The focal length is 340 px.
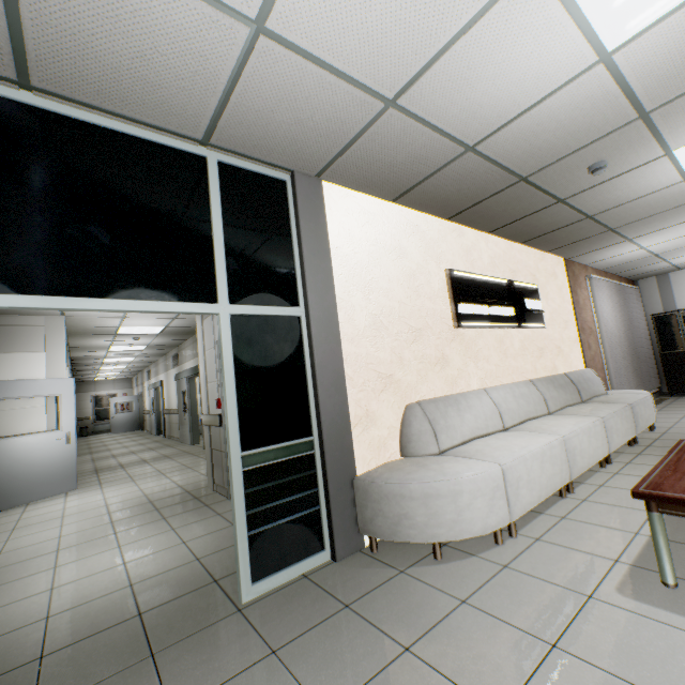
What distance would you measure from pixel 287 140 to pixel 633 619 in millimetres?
3682

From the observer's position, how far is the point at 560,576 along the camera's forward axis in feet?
7.15

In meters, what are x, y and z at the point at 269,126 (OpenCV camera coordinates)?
(-0.54, -1.58, 2.51)

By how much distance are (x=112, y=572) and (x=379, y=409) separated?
270 cm

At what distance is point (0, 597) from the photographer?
8.99 feet

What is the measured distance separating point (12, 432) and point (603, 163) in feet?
30.9

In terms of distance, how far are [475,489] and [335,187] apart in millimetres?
2933

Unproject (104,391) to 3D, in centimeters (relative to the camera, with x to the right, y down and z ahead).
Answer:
(-1503, 307, 2161)

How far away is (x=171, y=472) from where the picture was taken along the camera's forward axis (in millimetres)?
6863

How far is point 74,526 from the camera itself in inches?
169

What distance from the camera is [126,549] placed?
3.38 metres

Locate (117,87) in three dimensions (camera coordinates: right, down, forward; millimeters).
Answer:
(-1355, -1536, 2061)

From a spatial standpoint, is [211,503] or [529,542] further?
[211,503]

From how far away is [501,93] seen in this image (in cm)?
246

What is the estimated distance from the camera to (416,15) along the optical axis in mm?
1854

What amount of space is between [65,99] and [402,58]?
209cm

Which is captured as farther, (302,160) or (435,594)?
(302,160)

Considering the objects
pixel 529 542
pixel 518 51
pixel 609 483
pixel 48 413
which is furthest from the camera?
pixel 48 413

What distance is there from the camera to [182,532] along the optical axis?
3656mm

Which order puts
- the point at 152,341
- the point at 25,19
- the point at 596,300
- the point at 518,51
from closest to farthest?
the point at 25,19
the point at 518,51
the point at 596,300
the point at 152,341

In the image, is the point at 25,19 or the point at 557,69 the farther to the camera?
the point at 557,69

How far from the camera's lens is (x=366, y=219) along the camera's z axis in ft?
11.7

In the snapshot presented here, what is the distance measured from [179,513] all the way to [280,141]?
434 cm
